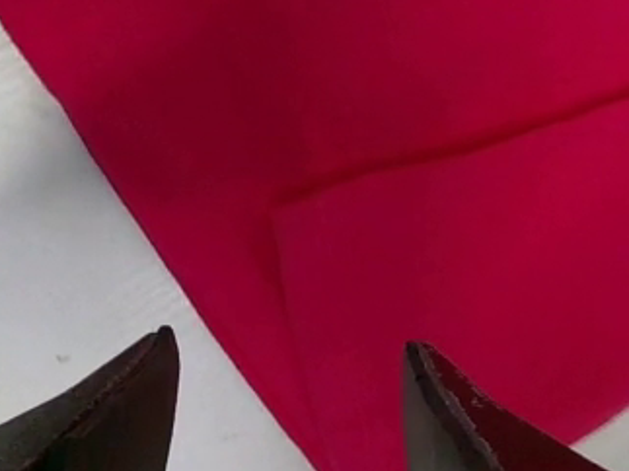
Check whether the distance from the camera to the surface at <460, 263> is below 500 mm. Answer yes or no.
yes
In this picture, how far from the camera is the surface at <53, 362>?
222 mm
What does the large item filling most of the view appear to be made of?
Soft fabric.
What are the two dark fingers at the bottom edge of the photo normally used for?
They are normally used for grasping and holding objects.
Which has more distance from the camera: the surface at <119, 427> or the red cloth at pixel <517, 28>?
the red cloth at pixel <517, 28>
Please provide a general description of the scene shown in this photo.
A plain red item with a folded or overlapping layer lies across a pale surface and fills most of the view. Two dark gripper fingers extend into the frame from the bottom edge.
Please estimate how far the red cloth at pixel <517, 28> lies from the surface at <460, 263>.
68 mm
